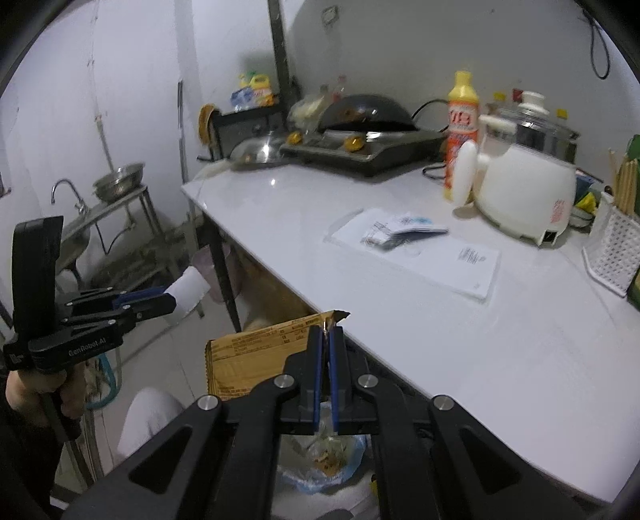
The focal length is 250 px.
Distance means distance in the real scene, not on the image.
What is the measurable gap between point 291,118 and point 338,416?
0.980 meters

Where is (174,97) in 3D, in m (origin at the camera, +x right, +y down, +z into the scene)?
(-0.926, -1.048, 1.032)

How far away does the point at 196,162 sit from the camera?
4.362 feet

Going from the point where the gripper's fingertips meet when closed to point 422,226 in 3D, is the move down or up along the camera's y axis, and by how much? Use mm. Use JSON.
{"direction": "up", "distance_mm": 88}

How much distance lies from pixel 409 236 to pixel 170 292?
28.8 cm

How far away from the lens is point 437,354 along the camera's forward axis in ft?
0.575

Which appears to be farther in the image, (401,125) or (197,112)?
(197,112)

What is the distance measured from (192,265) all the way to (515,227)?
132.4 cm

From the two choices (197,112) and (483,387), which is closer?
(483,387)

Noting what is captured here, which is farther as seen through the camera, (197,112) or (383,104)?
(197,112)

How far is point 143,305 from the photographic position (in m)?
0.168

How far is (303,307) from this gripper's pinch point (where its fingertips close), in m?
0.126

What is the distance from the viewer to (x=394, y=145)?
1.485 ft

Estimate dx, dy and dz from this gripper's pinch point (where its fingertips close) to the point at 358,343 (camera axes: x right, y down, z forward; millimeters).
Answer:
(28, 27, 67)

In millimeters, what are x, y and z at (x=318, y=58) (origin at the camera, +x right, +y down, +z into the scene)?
(-27, -948, 816)

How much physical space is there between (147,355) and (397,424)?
4.592ft

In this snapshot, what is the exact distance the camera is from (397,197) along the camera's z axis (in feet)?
1.353

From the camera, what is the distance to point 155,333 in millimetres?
1107

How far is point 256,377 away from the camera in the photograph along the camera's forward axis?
0.135 metres

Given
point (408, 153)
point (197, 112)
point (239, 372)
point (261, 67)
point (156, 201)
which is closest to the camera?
point (239, 372)

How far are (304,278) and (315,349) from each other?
17.1 centimetres

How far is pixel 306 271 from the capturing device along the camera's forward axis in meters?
0.276

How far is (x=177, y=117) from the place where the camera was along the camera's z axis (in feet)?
3.654

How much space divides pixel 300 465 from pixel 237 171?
881mm

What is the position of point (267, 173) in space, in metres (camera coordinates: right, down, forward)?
(-0.154, -0.256, 0.627)

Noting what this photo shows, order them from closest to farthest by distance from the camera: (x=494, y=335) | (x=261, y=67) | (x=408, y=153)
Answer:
(x=494, y=335)
(x=408, y=153)
(x=261, y=67)

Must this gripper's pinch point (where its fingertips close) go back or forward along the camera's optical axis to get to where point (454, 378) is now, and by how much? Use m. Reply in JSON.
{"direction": "forward", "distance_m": 0.026}
